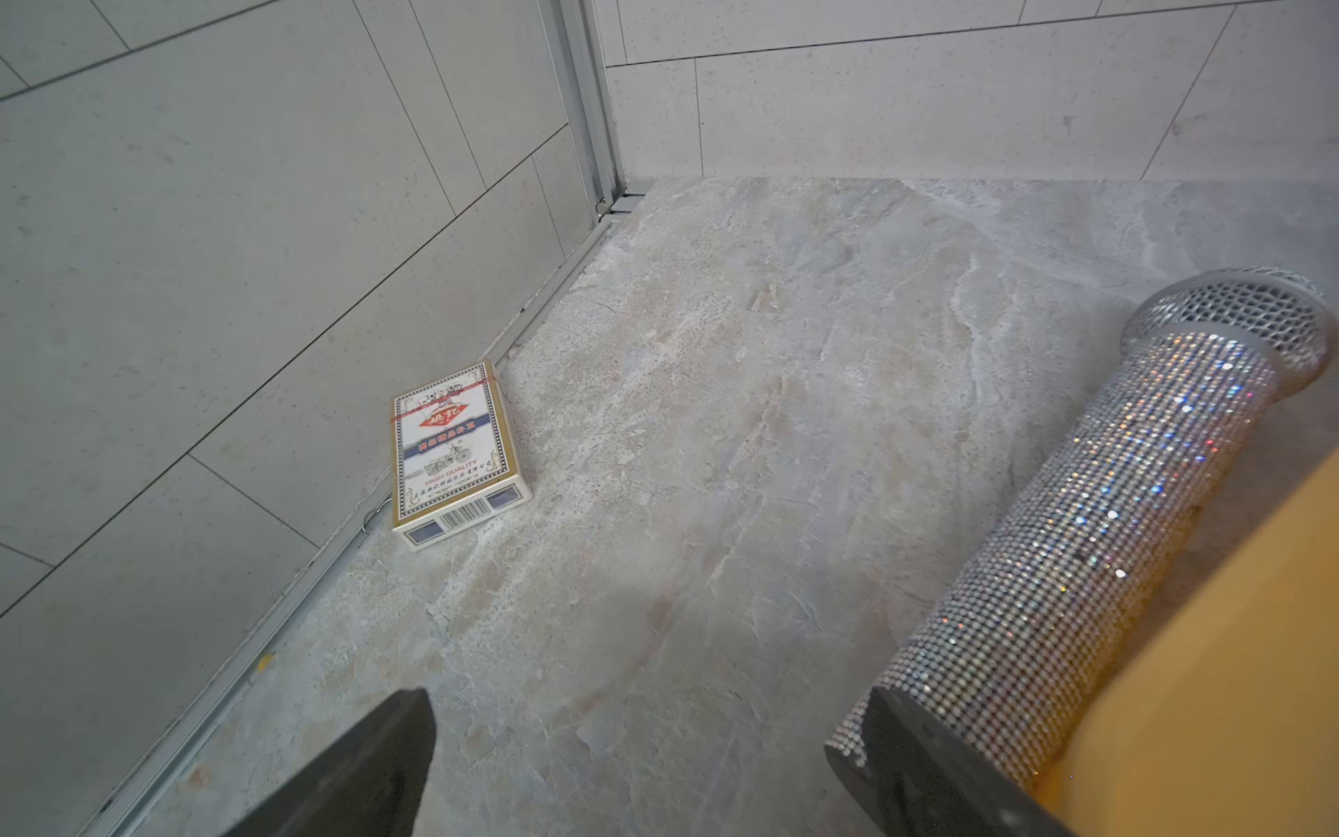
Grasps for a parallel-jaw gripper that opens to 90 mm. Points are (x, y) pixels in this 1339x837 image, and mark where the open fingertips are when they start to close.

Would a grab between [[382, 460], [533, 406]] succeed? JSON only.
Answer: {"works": true}

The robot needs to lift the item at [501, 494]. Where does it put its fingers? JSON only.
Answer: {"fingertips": [[386, 489], [535, 420]]}

